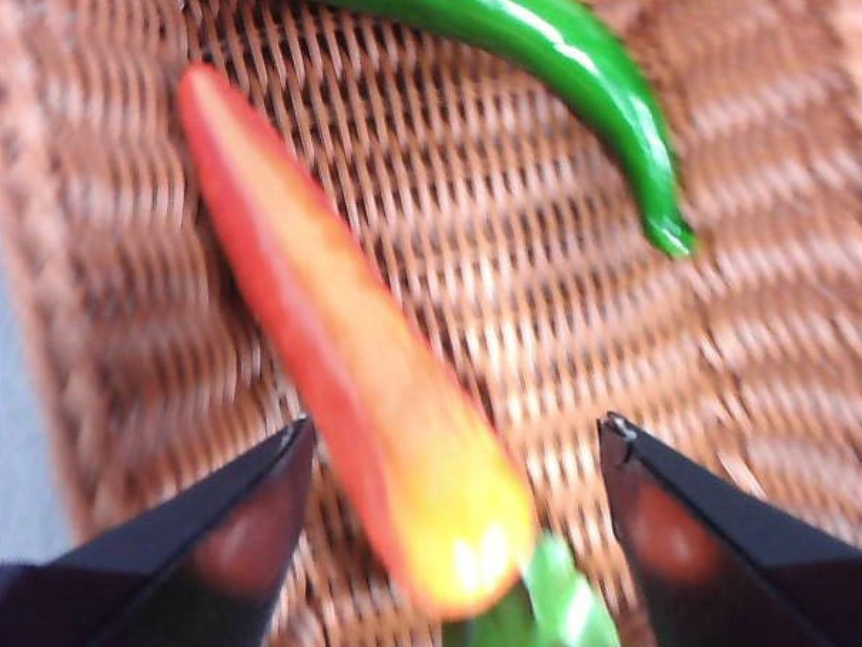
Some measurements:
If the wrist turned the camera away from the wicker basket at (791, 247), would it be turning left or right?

left

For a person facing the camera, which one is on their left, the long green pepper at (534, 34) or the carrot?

the long green pepper

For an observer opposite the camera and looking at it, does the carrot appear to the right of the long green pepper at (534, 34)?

yes

